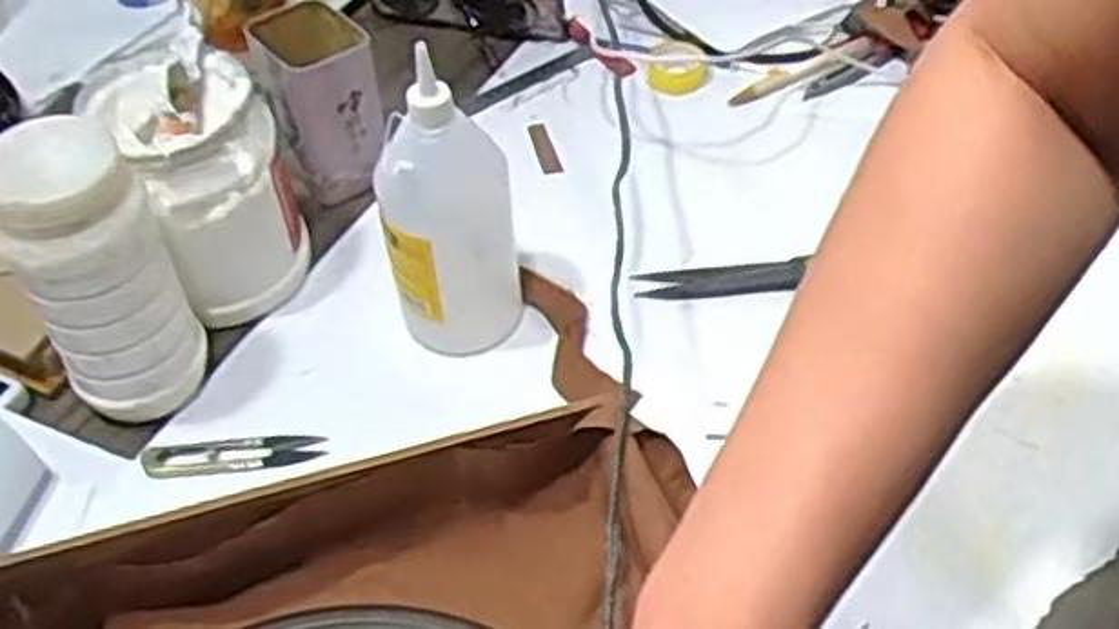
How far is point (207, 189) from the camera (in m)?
0.73
